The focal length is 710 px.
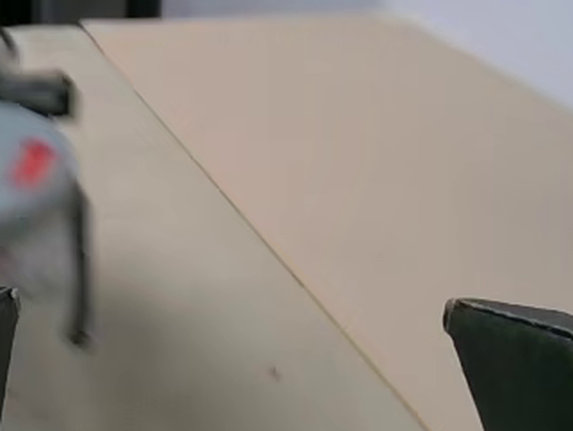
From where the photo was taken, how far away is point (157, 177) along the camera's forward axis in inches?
17.77

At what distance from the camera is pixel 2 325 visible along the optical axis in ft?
0.295

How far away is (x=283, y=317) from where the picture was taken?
0.354 m

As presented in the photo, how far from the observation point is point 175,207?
0.423 meters

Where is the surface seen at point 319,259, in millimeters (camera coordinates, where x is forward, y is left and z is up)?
(397, -17, -24)

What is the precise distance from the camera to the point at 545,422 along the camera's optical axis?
8.3 cm

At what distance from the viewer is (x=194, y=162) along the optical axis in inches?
18.71

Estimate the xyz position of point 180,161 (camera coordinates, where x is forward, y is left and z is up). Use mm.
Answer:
(474, 73, 37)

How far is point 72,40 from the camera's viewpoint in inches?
25.48

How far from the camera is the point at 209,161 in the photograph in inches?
18.50

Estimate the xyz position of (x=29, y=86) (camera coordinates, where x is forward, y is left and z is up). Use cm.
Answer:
(19.0, 7.2, 3.6)

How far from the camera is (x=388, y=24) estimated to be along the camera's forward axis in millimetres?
861

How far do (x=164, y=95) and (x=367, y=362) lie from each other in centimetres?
30.4
